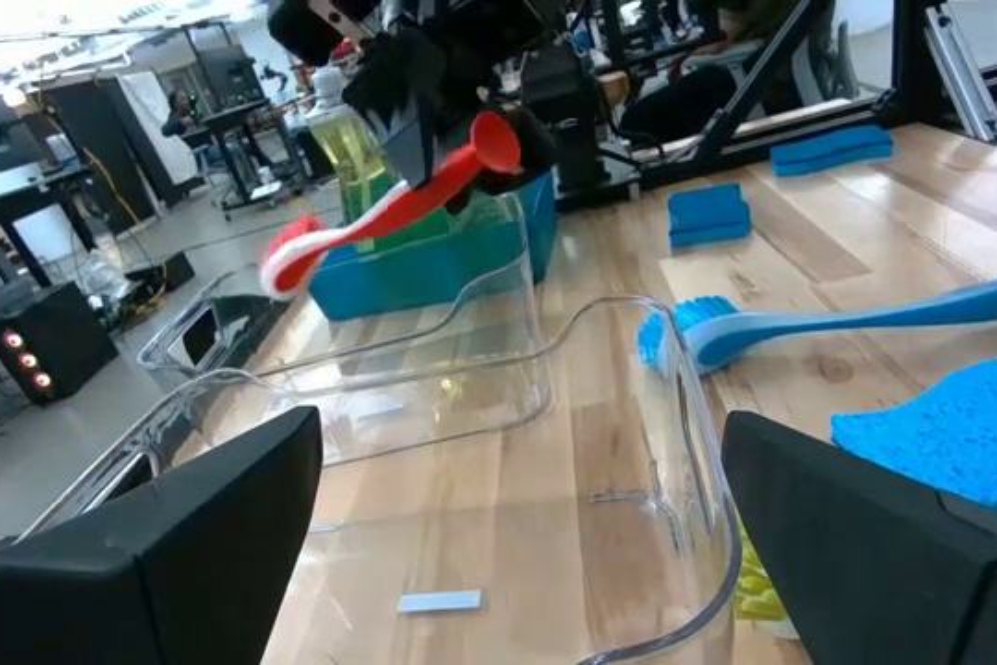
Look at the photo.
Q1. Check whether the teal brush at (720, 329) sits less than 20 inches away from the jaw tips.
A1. Yes

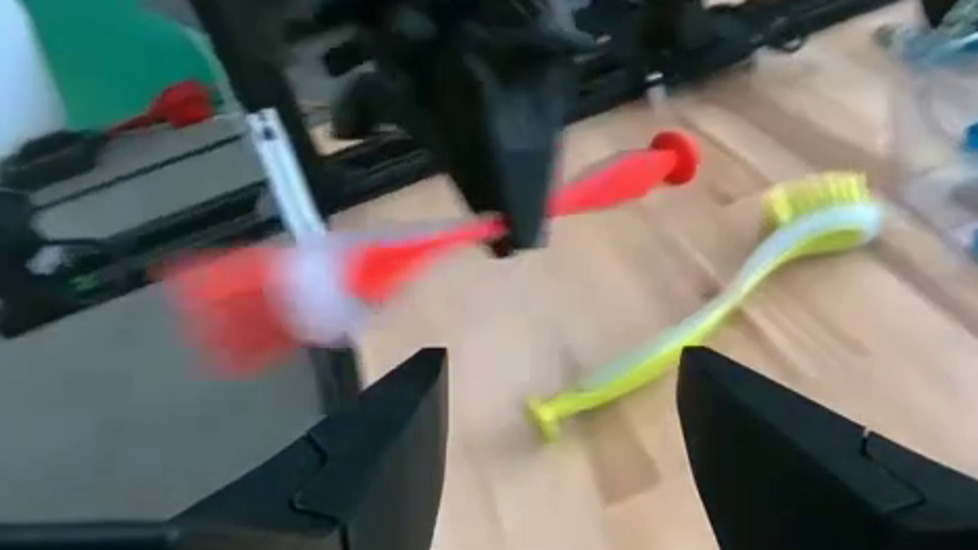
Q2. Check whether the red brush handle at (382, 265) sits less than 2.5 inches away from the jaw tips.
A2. No

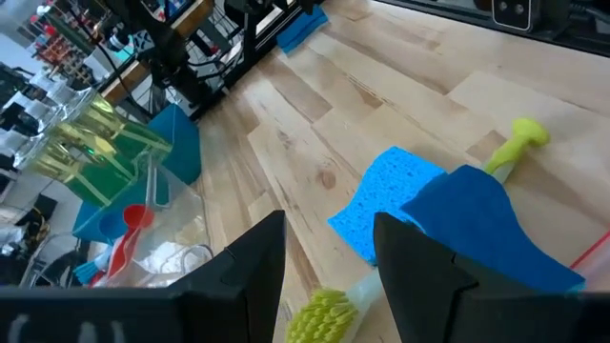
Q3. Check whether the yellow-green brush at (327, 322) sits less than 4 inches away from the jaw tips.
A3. No

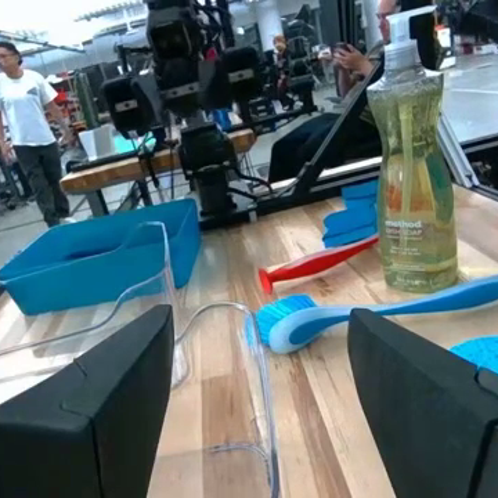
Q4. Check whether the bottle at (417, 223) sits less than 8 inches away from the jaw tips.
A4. No

